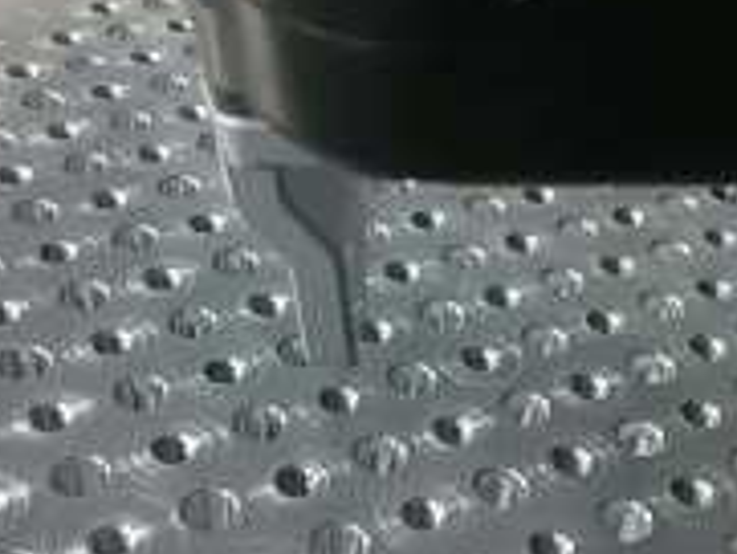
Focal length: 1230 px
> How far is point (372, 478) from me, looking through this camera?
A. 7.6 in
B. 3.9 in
A
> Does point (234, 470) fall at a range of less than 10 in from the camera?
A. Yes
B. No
A
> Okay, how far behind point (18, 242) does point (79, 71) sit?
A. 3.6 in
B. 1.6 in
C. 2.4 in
C
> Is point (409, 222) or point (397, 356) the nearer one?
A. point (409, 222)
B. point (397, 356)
B
